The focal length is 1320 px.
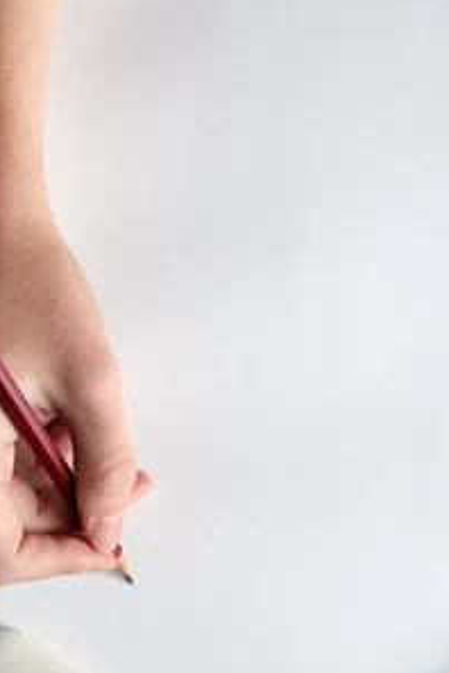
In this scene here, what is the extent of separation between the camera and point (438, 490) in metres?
0.61

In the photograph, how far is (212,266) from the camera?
612 millimetres

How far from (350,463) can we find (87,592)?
14 cm

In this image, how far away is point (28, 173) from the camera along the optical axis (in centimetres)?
58

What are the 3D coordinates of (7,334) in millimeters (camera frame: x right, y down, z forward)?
(-92, -1, 558)

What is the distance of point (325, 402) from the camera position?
2.00 feet

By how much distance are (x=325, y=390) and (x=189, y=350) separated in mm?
66

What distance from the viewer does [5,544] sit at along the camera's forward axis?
22.3 inches

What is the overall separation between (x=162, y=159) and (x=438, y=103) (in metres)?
0.13

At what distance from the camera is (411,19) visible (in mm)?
614

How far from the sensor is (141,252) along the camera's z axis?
614 millimetres

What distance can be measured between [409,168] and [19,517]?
239 millimetres

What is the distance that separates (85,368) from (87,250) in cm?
8

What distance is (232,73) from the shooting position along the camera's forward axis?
61 centimetres

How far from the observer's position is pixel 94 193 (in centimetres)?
62

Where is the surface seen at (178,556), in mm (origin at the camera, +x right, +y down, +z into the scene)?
(-22, 103, 613)

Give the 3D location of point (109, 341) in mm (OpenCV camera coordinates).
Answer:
(-53, 2, 613)

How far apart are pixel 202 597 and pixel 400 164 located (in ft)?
0.72
